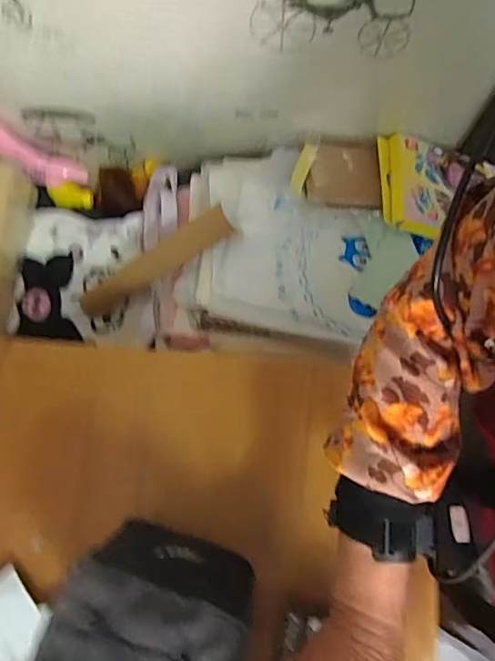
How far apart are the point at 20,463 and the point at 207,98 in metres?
0.523

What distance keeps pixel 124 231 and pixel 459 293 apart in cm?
65.5

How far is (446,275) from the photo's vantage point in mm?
324

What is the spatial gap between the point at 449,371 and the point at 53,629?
335 millimetres

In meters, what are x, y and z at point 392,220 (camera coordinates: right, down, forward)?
(0.191, -0.144, 0.694)

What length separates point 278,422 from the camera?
564 mm

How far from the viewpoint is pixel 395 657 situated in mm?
367

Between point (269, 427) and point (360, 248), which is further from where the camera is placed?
point (360, 248)

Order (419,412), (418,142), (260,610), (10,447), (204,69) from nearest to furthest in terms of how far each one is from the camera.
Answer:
(419,412)
(260,610)
(10,447)
(204,69)
(418,142)

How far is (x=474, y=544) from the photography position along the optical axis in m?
0.380

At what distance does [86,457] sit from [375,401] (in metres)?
0.336

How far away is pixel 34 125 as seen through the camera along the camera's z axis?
2.645ft

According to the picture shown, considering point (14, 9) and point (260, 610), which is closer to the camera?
point (260, 610)

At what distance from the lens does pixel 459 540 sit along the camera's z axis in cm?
39.0

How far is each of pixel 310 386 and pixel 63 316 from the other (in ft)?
1.507

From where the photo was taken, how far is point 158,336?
0.789m

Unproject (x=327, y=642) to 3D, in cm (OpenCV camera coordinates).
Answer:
(5.7, 22.3, 37.7)

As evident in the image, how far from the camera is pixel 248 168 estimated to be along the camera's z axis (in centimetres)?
79.9

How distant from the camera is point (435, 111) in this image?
72.7 centimetres

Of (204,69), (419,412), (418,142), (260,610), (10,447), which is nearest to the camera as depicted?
(419,412)

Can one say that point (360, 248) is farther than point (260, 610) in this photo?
Yes

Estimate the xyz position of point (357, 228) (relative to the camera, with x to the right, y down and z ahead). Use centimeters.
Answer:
(15.4, -14.3, 73.9)

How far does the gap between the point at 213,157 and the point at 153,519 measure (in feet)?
1.854
